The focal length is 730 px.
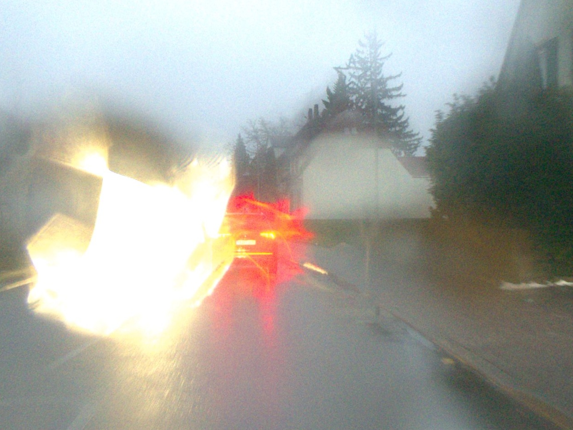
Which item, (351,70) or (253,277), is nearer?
(253,277)

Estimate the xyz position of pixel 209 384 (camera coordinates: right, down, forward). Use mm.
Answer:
(-735, 1545, 7029)

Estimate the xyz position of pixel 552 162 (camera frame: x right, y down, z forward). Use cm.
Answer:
(519, -97, 1430)

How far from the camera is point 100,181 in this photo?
68.7m

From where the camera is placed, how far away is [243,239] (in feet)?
62.9

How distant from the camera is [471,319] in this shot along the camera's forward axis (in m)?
10.7

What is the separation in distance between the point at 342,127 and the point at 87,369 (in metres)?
57.2

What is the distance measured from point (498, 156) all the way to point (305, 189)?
47.1 meters

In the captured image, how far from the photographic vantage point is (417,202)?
62392 millimetres

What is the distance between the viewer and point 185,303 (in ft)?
44.5

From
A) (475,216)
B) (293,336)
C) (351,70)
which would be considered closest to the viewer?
(293,336)

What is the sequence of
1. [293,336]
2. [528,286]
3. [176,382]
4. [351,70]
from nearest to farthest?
[176,382]
[293,336]
[528,286]
[351,70]

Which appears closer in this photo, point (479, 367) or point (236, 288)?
point (479, 367)

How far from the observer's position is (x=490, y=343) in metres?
8.71

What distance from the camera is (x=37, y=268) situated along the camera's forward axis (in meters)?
22.2

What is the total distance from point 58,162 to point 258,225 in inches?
635

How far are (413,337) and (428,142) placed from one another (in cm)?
1078

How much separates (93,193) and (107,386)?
207 feet

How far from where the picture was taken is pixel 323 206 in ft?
204

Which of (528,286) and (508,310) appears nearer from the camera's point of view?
(508,310)

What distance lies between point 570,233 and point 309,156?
164ft

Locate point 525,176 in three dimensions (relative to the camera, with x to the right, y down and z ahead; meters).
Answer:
(4.78, -0.72, 14.67)

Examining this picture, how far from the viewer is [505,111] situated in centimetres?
1484
